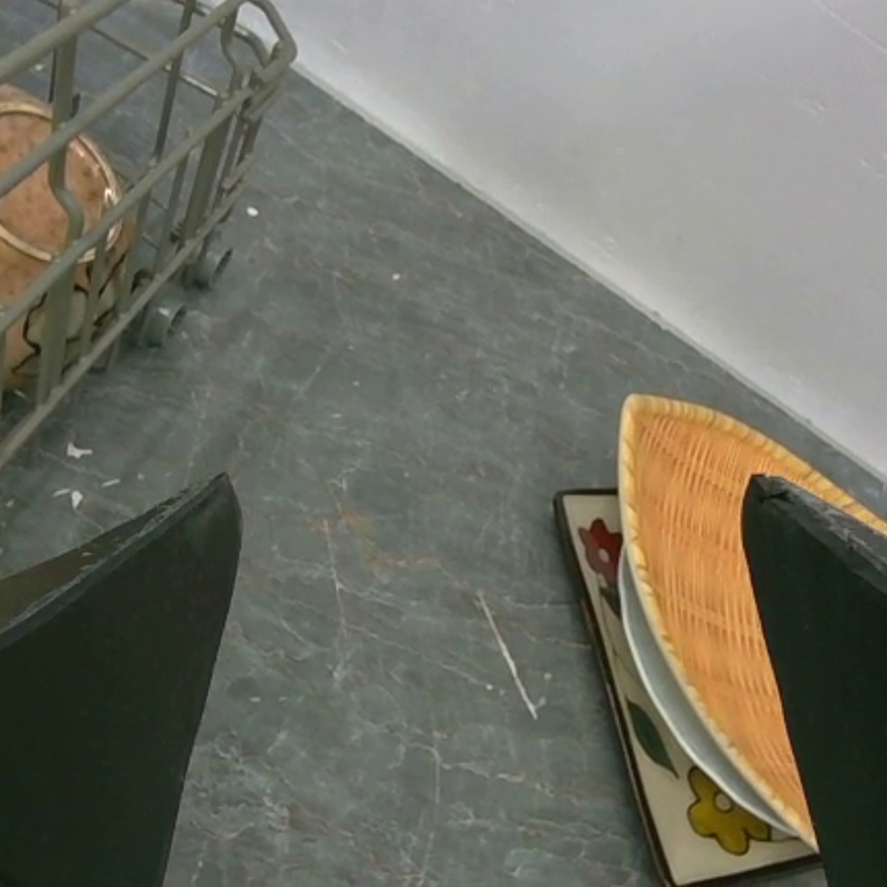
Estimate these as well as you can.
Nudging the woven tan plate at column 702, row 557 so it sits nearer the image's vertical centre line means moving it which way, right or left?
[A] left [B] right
A

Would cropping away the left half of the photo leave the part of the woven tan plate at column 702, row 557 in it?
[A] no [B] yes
B

